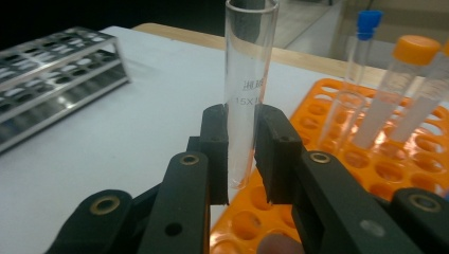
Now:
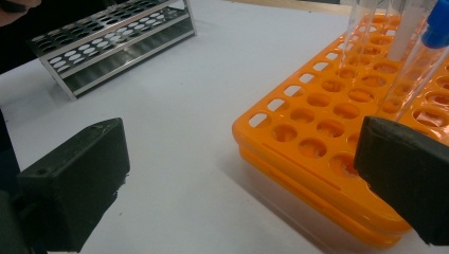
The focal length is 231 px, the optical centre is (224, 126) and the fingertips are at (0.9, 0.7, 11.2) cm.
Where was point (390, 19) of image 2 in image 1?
[345, 88]
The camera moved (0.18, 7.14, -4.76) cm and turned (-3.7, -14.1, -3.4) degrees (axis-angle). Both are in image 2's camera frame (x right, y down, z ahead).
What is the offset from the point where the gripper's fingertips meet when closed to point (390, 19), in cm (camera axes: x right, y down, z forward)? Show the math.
In image 1: (345, 88)
Lens distortion: small
With the camera's turn undone = (345, 88) rotated by (3.7, 14.1, 3.4) degrees = (436, 74)
Parallax in y = 74 - 19 = 55 px
Pixels from centre = 74 - 126 = -52 px
Depth = (focal length × move down - pixels from centre × move ahead) / parallax = (231 × 7.14 - (-52) × (-4.76)) / 55 = (1649.34 - 247.52) / 55 = 1401.82 / 55 = 25.5 cm
Right of the camera ≈ 18.5 cm
Down from the camera ≈ -12.0 cm
From the fingertips = (right, down, depth) - fingertips = (18.5, -12.0, 25.5) - (0.9, 0.7, 11.2) = (17.6, -12.7, 14.3) cm
Between the fingers? no
